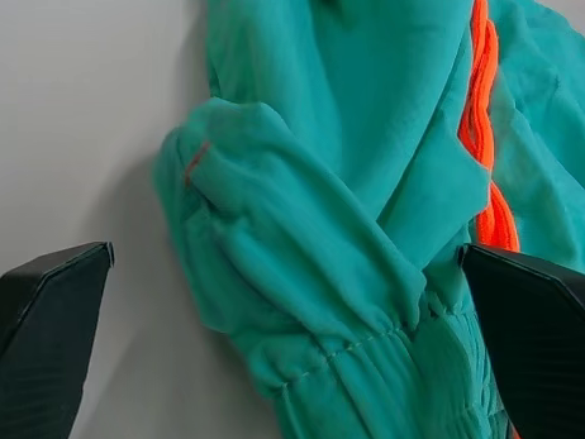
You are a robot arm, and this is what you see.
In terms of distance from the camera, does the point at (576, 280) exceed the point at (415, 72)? no
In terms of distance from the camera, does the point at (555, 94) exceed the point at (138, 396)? yes
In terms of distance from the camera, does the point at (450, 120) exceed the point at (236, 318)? yes
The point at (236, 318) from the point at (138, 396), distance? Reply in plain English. Around 3.0 cm, point to point.
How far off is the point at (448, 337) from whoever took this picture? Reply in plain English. It's roughly 9.9 cm from the lens.
